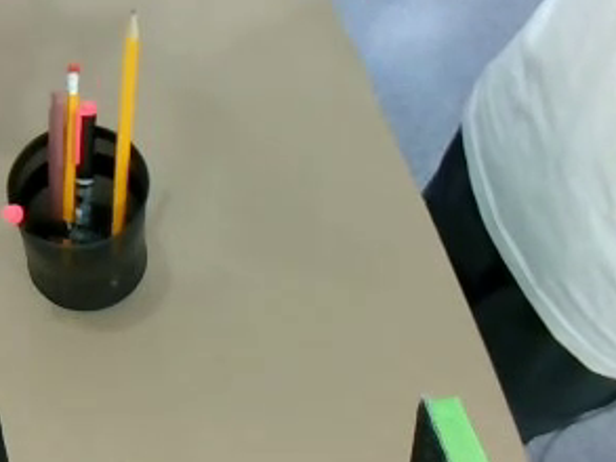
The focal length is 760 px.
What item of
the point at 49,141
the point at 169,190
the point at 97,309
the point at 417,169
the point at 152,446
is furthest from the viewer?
the point at 417,169

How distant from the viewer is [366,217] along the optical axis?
1.856 feet

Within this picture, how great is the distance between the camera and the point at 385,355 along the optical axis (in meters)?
0.518

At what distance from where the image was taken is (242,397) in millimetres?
485

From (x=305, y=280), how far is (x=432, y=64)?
151.6 centimetres

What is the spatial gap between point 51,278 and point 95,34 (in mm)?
241

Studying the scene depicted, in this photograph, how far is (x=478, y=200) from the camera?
0.722 meters

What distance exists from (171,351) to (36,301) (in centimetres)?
9.6

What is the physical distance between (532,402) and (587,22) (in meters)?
0.407

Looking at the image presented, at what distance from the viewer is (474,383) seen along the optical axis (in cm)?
52.0

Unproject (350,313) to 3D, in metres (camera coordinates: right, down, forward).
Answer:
(0.029, 0.057, 0.526)

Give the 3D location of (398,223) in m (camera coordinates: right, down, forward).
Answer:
(0.067, -0.005, 0.569)

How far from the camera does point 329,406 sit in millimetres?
494

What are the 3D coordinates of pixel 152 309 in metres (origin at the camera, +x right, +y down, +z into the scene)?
(-0.102, 0.053, 0.500)

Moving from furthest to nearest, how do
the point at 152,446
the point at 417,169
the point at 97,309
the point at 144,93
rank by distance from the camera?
the point at 417,169, the point at 144,93, the point at 97,309, the point at 152,446

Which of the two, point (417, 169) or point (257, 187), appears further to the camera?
point (417, 169)

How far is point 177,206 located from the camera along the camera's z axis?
54.0 cm

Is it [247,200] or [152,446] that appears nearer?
[152,446]

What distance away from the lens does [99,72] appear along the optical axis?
0.582 meters

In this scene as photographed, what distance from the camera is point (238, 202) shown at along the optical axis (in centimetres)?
55.0

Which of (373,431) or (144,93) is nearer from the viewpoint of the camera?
(373,431)

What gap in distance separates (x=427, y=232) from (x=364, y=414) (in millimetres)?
149

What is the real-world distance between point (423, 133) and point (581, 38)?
1.273 metres
